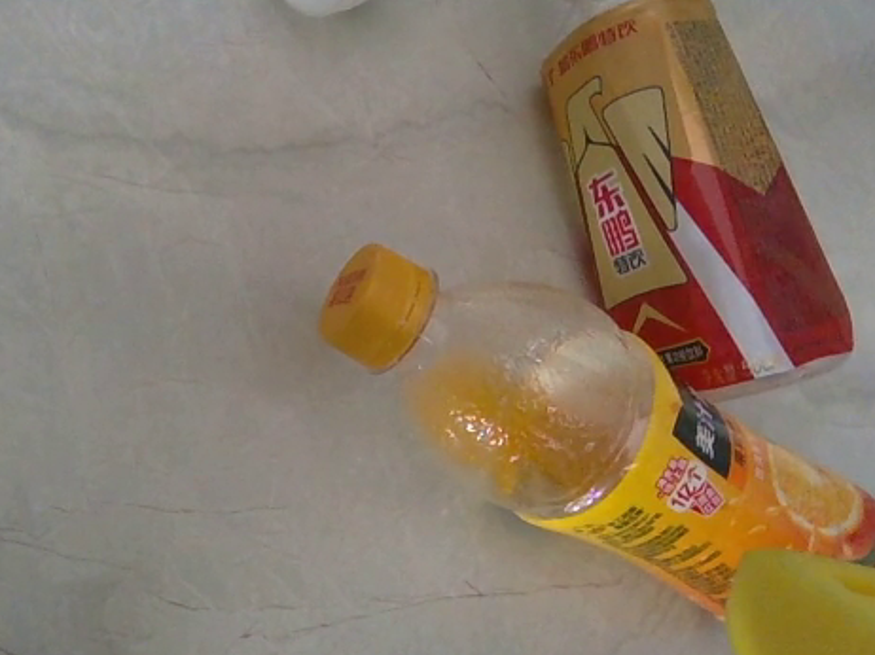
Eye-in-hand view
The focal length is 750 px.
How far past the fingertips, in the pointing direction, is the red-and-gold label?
Estimated 16.4 centimetres.
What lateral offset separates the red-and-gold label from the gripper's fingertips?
It's 11.1 centimetres right.
